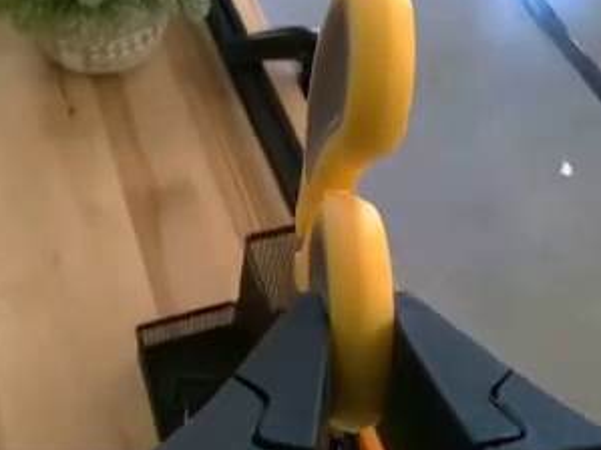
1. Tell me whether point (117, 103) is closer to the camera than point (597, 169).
yes
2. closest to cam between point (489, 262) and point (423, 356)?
It's point (423, 356).
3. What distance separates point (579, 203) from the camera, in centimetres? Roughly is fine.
Approximately 160cm.
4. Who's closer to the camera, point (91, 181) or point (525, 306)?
That's point (91, 181).
